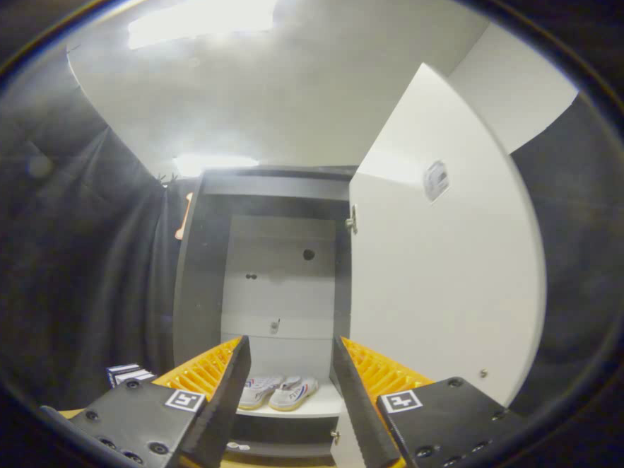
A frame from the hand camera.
Q: Report the depth value at the bottom shelf near (317, 406). Answer in mm. A rough figure will do. Just the number.
A: 379
Q: Give the depth of the point at (233, 233) relative to the camera. Answer in mm. A rough figure will do. Just the number.
A: 721
Q: Depth-wise, which is further back, the shoe cabinet near (274, 264) or the point at (295, 90)?
A: point at (295, 90)
Q: From this vantage point, how far off is the point at (157, 297), in mm? A rough figure will do. Just the number.
A: 848
